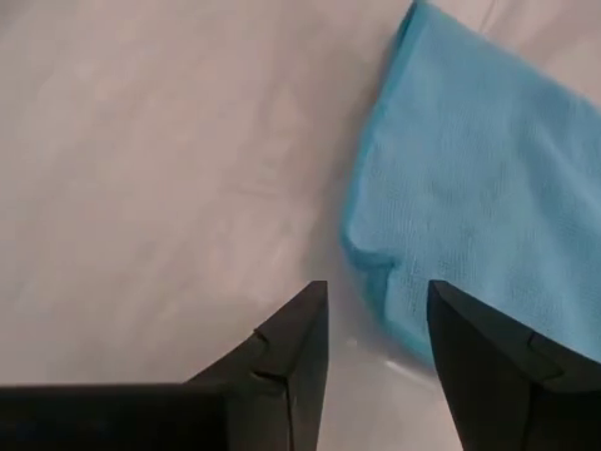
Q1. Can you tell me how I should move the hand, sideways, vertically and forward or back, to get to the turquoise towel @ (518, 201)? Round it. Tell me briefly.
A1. 7 centimetres right, 0 centimetres up and 8 centimetres forward.

